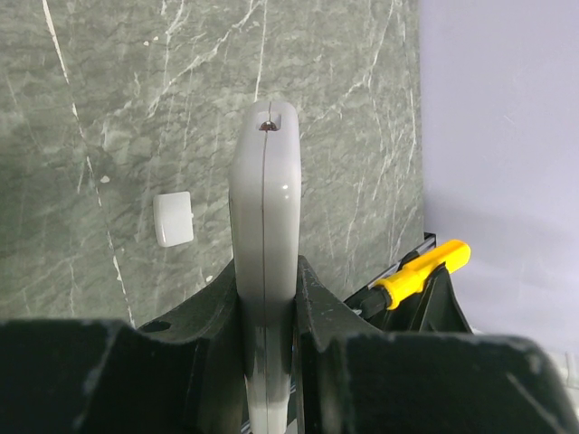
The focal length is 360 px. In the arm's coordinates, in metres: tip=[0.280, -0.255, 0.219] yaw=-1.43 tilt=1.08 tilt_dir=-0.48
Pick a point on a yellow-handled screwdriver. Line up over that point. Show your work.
Yellow-handled screwdriver: at (407, 282)
Spot straight below the gripper: (99, 225)
Gap right in the image ≈ 0.095 m
Gap up in the image ≈ -0.024 m
Image right, in the arm's axes = (cos(yaw), sin(yaw)) = (cos(-1.43), sin(-1.43)) = (0.140, -0.990)
Image up, in the arm's axes = (-sin(yaw), cos(yaw)) = (0.990, 0.140)
Move = gap right · image right + gap up · image up = 0.095 · (0.140, -0.990) + (-0.024) · (0.990, 0.140) = (-0.010, -0.097) m
Goal = tip + move = (0.280, -0.255) + (-0.010, -0.097) = (0.270, -0.352) m
Length of the move = √((-0.010)² + (-0.097)²) = 0.098 m
Lined up already (within 0.02 m)? 0.098 ≥ 0.02, so no
